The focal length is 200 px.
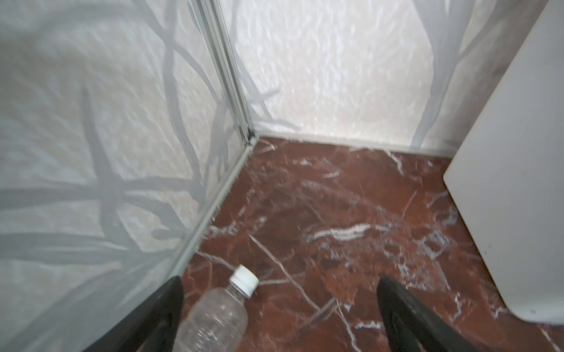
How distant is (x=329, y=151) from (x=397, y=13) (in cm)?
22.6

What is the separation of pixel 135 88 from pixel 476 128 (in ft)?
1.522

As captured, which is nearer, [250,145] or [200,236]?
[200,236]

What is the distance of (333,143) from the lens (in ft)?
1.406

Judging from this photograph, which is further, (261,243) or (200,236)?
(200,236)

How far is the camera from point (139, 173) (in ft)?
0.966

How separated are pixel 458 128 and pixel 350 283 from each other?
1.101 feet

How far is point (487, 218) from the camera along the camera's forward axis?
9.82 inches

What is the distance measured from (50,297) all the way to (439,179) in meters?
0.558

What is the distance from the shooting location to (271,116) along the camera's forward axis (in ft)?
1.585

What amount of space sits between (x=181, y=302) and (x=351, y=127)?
427 millimetres

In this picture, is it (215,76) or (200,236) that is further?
(215,76)

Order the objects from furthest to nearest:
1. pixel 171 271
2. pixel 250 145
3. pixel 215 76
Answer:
pixel 250 145, pixel 215 76, pixel 171 271

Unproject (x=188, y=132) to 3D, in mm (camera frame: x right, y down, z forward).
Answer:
(-172, -74, 369)

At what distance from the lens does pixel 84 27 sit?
0.215 meters

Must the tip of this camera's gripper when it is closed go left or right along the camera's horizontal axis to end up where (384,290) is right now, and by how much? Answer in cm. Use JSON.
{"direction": "right", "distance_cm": 4.7}

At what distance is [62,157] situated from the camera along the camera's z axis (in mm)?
215

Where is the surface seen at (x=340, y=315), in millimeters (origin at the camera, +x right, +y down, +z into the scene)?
(73, 160, 241)

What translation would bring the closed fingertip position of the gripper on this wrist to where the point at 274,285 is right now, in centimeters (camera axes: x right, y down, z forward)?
(-0.8, 9.1, 17.8)

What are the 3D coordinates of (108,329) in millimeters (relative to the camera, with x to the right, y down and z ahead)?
(-248, 208, 285)

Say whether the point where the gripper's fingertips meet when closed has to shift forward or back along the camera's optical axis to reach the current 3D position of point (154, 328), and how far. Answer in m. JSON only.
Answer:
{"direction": "back", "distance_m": 0.019}

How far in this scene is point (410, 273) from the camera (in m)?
0.258

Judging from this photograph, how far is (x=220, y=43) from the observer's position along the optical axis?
1.206 ft

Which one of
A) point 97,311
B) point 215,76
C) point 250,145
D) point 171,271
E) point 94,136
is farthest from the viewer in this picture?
point 250,145

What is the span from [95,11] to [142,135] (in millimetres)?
137

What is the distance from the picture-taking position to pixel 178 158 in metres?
0.357

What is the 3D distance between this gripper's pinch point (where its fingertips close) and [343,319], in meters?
0.197
